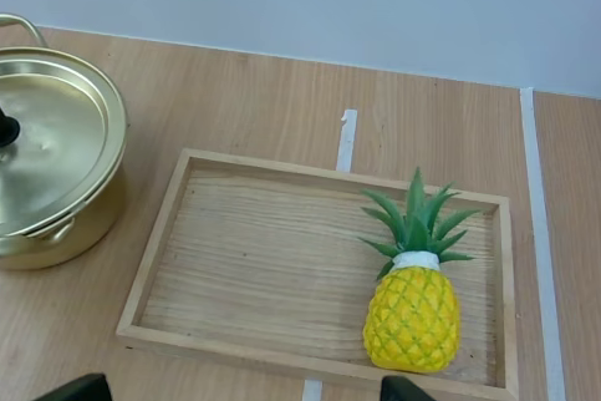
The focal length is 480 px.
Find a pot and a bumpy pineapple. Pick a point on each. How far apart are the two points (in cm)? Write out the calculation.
Pot: pixel (21, 198), depth ≈ 30.2 cm
Bumpy pineapple: pixel (412, 329), depth ≈ 27.6 cm
Offset in the image plane ≈ 25.3 cm
Depth offset = 30.2 - 27.6 = 2.6 cm
Straight-line distance = √(offset in the image plane² + depth offset²) = √(25.3² + 2.6²) = 25.4 cm
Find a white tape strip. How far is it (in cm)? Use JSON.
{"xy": [555, 381], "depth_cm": 32.9}
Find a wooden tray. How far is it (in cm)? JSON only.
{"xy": [256, 273], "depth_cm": 35.2}
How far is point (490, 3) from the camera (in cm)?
39.1
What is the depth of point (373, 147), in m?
0.420
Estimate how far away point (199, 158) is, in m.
0.381
